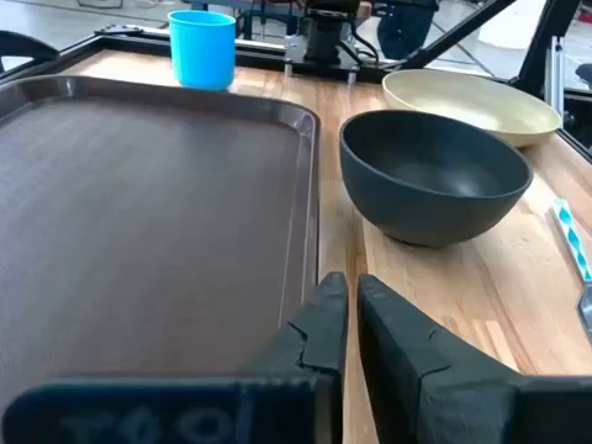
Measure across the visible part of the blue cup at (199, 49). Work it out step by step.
Real span ≈ 8.3 cm
Endpoints: (172, 49), (234, 49)
Span in pixels = 234 - 172 = 62 px
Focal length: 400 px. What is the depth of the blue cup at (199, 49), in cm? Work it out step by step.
Depth = focal length * real span / span in pixels = 400 * 8.3 / 62 = 53.5 cm
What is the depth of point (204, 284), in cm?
26.6
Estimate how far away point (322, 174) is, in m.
0.411
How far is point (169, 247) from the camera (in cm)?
29.2
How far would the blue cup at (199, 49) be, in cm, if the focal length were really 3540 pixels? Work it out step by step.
Depth = focal length * real span / span in pixels = 3540 * 8.3 / 62 = 473.9 cm
